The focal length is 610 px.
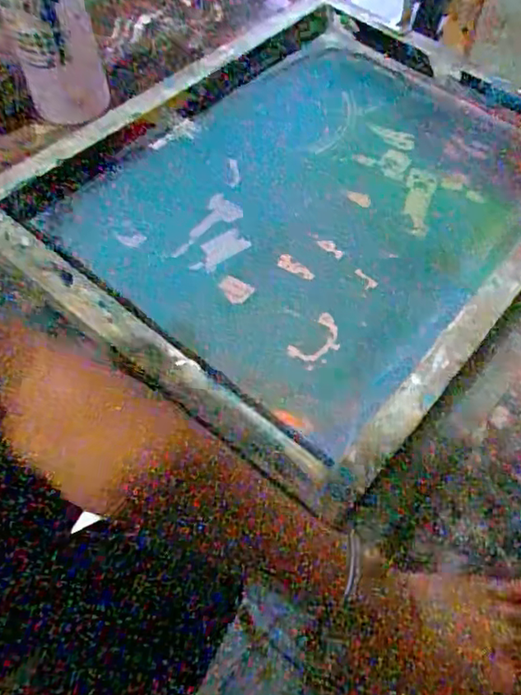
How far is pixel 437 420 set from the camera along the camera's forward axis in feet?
1.57

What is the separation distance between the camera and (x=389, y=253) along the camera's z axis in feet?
1.95

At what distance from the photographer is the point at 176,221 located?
0.62 meters

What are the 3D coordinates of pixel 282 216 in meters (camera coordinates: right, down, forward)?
(0.024, -0.137, 0.622)

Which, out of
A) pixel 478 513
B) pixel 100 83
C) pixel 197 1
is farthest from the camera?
pixel 197 1

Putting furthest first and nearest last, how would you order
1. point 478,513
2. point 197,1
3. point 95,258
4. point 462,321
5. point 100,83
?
1. point 197,1
2. point 100,83
3. point 95,258
4. point 462,321
5. point 478,513

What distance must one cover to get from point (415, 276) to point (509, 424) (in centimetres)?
16.6

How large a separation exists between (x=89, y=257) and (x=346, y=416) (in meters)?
0.28

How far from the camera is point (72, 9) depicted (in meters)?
0.61

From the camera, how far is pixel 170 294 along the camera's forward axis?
566mm

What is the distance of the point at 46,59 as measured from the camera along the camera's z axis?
61.8 cm

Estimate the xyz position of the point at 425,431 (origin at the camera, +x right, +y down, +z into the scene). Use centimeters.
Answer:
(13.0, 6.5, 47.1)

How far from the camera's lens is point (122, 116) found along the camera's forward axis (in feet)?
2.15

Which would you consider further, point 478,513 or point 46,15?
point 46,15

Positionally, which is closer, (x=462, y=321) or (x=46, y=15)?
(x=462, y=321)

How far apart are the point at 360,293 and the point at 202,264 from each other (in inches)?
6.08

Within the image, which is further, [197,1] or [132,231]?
[197,1]

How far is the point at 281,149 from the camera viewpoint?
672 millimetres

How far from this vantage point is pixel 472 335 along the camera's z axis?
0.51 metres

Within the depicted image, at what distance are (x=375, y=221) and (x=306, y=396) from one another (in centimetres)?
21.9

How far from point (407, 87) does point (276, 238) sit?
316 millimetres

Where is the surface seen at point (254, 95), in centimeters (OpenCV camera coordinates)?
(-0.7, -29.2, 68.3)

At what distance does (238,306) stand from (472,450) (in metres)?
0.24
